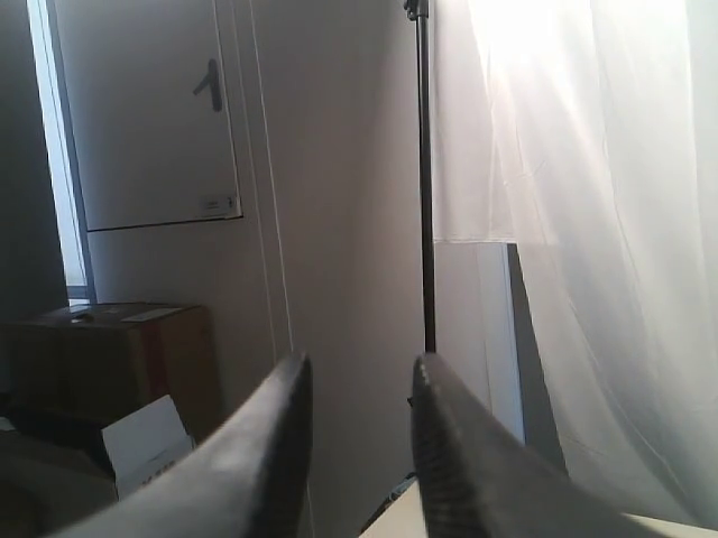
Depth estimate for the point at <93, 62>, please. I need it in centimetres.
Roughly 177.2 cm.

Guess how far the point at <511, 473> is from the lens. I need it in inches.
Roughly 2.9 in.

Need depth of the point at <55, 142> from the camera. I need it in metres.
Roughly 1.868 m.

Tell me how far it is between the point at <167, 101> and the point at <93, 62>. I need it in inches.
Roughly 14.2 in.

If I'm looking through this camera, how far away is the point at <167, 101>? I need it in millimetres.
Roughly 1620 mm.

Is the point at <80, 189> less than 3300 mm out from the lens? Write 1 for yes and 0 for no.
1

